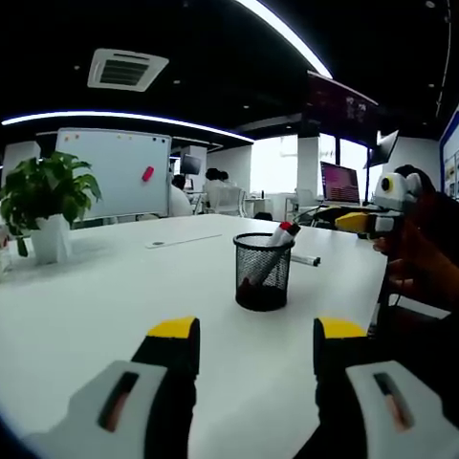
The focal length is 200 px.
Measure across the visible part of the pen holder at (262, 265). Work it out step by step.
True span ≈ 12.3 cm
Opposite edges: (263, 233), (263, 311)
Span in pixels = 311 - 233 = 78 px
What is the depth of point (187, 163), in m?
3.573
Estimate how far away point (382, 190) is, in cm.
29.6
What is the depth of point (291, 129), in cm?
511.8
